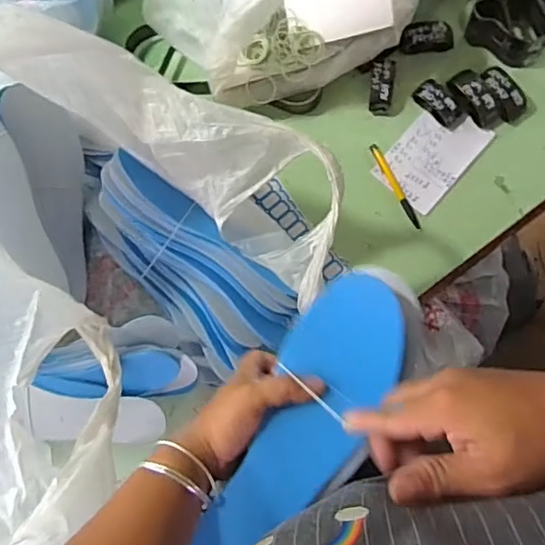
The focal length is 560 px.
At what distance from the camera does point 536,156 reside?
773mm

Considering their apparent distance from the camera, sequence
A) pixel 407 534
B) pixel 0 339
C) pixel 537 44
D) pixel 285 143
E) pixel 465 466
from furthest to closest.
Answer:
pixel 537 44
pixel 285 143
pixel 0 339
pixel 465 466
pixel 407 534

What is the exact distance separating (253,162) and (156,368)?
0.839 ft

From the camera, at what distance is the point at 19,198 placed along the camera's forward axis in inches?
25.05

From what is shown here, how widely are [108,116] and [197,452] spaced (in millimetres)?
376

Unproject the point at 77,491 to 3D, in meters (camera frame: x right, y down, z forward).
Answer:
(-0.185, 0.211, 0.537)

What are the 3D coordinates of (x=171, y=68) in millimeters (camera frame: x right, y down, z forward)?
(-149, -305, 868)

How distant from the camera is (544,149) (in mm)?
773

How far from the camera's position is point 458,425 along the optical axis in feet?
0.98

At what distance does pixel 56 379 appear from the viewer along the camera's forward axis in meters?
0.64

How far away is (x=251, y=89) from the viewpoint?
31.34 inches

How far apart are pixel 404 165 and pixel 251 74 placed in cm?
24.8

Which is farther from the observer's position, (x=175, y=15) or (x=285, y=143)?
(x=175, y=15)

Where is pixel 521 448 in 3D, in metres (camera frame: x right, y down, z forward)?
(0.130, 0.092, 0.279)

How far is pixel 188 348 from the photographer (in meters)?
0.70

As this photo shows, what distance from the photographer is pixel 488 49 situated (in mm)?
801

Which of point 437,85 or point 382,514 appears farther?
point 437,85

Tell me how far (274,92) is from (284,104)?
4.3 cm

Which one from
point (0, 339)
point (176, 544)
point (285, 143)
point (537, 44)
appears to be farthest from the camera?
point (537, 44)

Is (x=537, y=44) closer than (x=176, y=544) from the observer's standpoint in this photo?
No

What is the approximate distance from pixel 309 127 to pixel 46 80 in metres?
0.37

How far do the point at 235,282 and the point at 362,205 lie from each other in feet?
0.76

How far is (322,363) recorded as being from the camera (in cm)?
43.3
